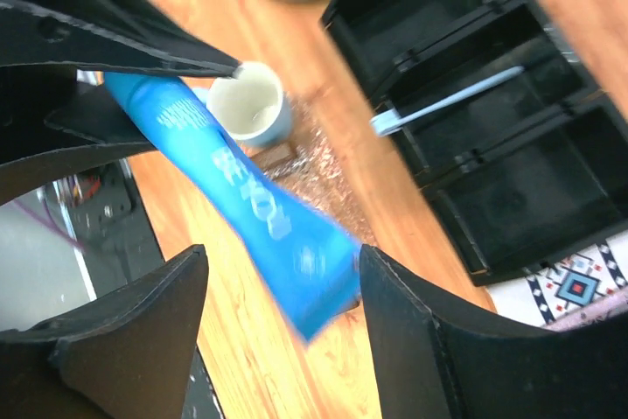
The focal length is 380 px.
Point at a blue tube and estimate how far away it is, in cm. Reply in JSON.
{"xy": [303, 251], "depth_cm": 14.3}
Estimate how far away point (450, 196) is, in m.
0.438
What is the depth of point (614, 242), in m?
0.391
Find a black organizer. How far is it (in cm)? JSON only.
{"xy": [533, 166], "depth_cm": 42.0}
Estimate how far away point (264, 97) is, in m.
0.454
